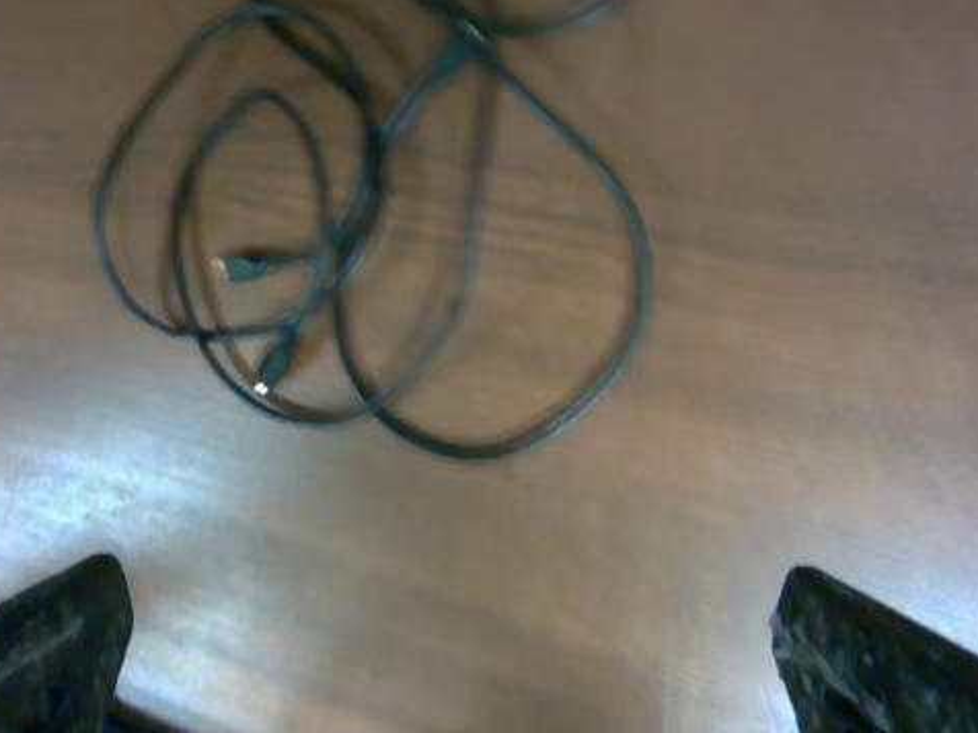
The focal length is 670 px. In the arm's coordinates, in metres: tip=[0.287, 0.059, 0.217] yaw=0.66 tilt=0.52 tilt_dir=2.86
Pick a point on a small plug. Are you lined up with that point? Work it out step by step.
Small plug: at (274, 364)
Where the gripper would land: (620, 429)
Offset right in the image ≈ -0.189 m
Offset up in the image ≈ 0.028 m
Image right, in the arm's axes = (cos(yaw), sin(yaw)) = (cos(0.66), sin(0.66)) = (0.790, 0.613)
Image up, in the arm's axes = (-sin(yaw), cos(yaw)) = (-0.613, 0.790)
Move = offset right × image right + offset up × image up = -0.189 × (0.790, 0.613) + 0.028 × (-0.613, 0.790) = (-0.166, -0.094) m
New position = tip + move = (0.287, 0.059) + (-0.166, -0.094) = (0.121, -0.035) m
Distance to move = √((-0.166)² + (-0.094)²) = 0.191 m
Lined up (within 0.02 m)? 0.191 ≥ 0.02, so no
